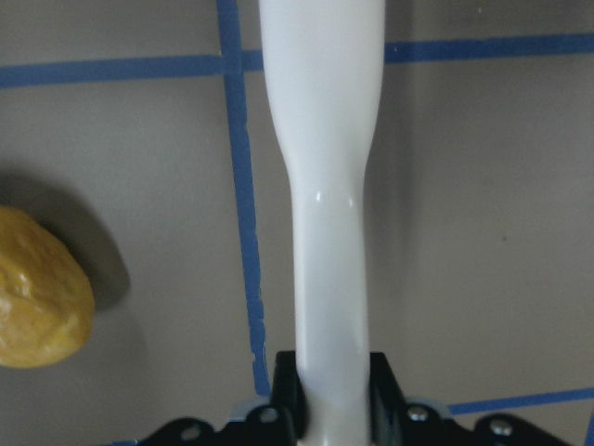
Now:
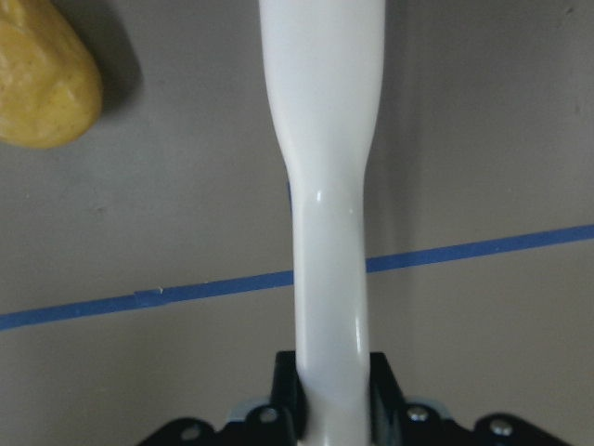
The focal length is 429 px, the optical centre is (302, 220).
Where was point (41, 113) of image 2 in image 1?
[40, 352]
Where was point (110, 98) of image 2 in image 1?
[100, 303]
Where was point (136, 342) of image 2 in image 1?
out of view
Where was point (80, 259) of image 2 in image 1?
[65, 420]
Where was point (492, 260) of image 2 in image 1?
hidden
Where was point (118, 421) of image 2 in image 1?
out of view
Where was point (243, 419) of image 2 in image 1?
on the gripper
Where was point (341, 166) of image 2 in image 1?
moved
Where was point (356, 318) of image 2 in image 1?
moved
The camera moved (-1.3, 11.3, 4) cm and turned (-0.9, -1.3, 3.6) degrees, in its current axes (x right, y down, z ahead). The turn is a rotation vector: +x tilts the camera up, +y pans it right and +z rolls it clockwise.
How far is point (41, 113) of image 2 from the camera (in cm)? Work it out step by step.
In image 1: (40, 352)
Lens distortion: small
Without the rotation = (40, 352) rotated by (0.9, 1.3, -3.6) degrees = (63, 359)
Disparity in y = 359 - 113 = 246 px
Pixels from centre = 359 - 220 = 139 px
Depth = (focal length * move down - pixels from centre * move ahead) / disparity = (429 * 11.3 - 139 * 4) / 246 = (4847.7 - 556) / 246 = 4291.7 / 246 = 17.4 cm
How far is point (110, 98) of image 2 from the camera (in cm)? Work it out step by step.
In image 1: (100, 303)
Lens distortion: small
Without the rotation = (100, 303) rotated by (0.9, 1.3, -3.6) degrees = (118, 307)
Disparity in y = 307 - 98 = 209 px
Pixels from centre = 307 - 220 = 87 px
Depth = (focal length * move down - pixels from centre * move ahead) / disparity = (429 * 11.3 - 87 * 4) / 209 = (4847.7 - 348) / 209 = 4499.7 / 209 = 21.5 cm
